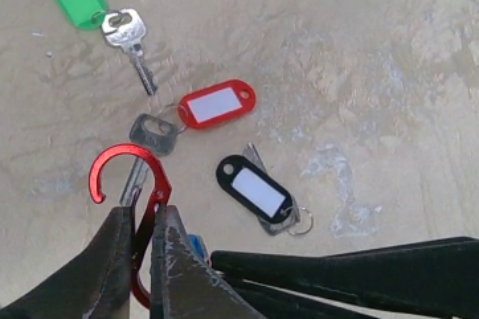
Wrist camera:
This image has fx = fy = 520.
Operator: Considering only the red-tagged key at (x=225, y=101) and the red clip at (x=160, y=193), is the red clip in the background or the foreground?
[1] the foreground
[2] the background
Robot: [1] the foreground
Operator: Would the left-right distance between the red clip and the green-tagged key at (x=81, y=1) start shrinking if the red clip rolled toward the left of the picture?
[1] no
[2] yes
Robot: [2] yes
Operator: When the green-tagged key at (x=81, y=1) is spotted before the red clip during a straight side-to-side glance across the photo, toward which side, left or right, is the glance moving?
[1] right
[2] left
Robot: [1] right
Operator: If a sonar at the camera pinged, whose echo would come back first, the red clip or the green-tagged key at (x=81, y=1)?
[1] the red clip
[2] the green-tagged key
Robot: [1] the red clip
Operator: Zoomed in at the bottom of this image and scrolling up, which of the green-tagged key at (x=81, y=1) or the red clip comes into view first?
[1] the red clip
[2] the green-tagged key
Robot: [1] the red clip
